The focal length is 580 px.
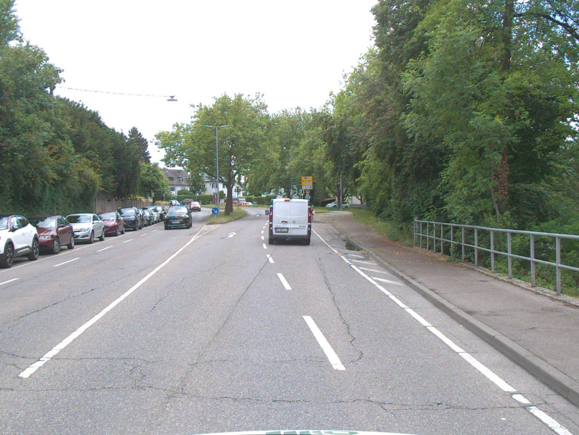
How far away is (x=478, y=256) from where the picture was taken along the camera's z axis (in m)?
16.5

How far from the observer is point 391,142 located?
76.5ft

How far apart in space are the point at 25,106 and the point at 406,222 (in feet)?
59.8

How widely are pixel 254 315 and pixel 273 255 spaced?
11338mm

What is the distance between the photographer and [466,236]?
1864cm

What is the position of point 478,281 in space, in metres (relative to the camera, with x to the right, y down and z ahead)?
(3.95, 1.26, 12.28)

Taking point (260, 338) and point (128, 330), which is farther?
point (128, 330)

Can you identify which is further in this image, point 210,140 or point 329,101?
point 210,140

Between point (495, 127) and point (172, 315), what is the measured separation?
8.77 m

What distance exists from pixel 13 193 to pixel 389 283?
816 inches

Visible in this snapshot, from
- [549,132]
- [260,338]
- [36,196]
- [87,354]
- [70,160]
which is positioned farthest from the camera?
[70,160]

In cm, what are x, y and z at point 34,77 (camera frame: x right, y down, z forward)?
(-1223, -641, 2788)

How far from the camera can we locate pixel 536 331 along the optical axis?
722cm

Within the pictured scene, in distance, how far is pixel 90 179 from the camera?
39.0 m

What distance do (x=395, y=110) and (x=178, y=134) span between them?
134ft

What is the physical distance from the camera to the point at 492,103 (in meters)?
14.7

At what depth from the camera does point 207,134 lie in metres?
60.0

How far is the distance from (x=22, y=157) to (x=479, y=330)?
18.6m

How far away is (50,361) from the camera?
600cm

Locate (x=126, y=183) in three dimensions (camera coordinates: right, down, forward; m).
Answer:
(-16.85, -3.30, 59.98)

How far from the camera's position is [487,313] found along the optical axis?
27.9ft

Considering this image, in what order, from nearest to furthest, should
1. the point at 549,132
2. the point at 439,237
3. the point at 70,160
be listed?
the point at 549,132 < the point at 439,237 < the point at 70,160
